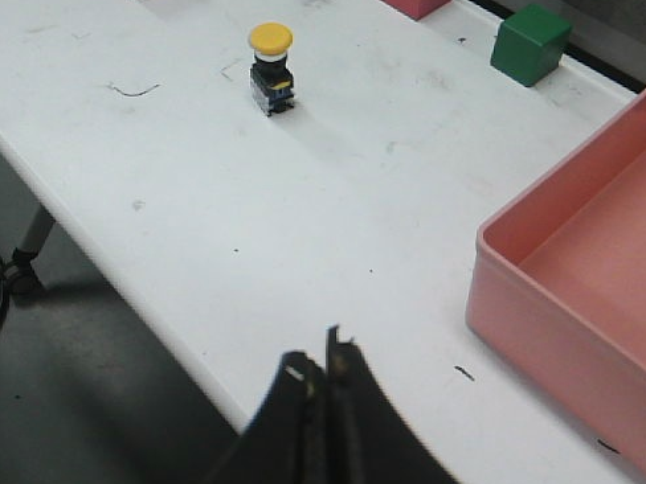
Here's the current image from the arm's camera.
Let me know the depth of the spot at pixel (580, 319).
I'd estimate 14.3 in.
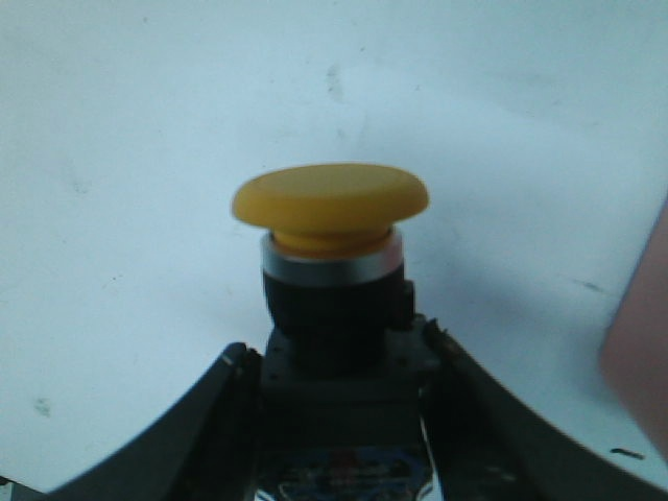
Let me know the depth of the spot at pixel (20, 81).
I'd estimate 9.6 in.
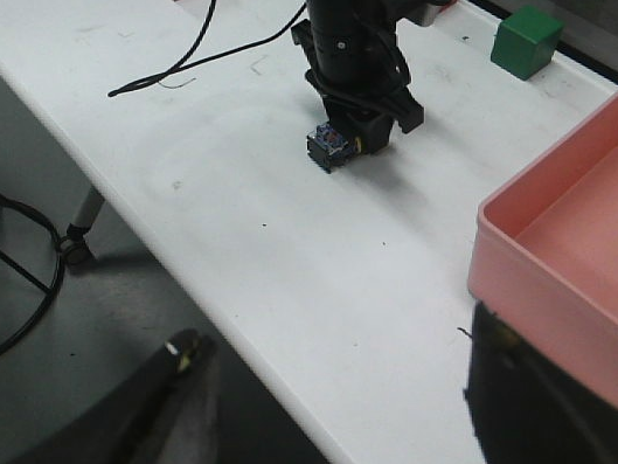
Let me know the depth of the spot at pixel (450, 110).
I'd estimate 23.2 in.
